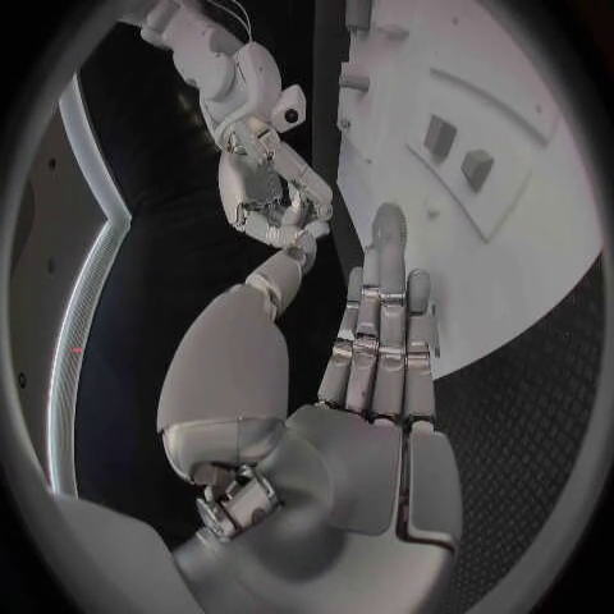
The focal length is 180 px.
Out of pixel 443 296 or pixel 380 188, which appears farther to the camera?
pixel 380 188

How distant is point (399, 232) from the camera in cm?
16.7

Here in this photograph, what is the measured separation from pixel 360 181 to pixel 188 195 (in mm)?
1529

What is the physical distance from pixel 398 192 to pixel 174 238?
53.08 inches

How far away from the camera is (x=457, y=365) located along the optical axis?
0.116 metres

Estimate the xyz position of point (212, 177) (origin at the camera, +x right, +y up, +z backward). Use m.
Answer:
(-0.766, 0.828, -1.120)

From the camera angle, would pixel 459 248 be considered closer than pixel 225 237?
Yes

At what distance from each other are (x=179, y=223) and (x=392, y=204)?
142.0 centimetres

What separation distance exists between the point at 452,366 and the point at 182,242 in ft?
4.416

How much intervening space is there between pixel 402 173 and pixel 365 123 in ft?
0.305

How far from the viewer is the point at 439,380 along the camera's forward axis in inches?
5.65

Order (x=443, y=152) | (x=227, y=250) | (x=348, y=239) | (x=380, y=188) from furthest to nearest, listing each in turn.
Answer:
(x=227, y=250) → (x=348, y=239) → (x=380, y=188) → (x=443, y=152)

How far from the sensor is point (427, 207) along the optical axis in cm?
13.0

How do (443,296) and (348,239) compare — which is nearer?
(443,296)

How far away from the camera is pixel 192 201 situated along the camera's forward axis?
1127 mm

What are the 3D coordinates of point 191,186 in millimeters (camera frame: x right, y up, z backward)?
(-965, 792, -1104)

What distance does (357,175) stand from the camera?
0.267 metres

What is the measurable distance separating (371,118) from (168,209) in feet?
5.423

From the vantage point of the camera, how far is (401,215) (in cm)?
16.7

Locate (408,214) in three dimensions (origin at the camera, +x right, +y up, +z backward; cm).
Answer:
(10.8, 8.0, -15.9)

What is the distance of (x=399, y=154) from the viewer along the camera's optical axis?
14.9cm

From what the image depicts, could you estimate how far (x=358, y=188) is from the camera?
271 millimetres

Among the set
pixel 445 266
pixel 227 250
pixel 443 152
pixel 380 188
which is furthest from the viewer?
pixel 227 250
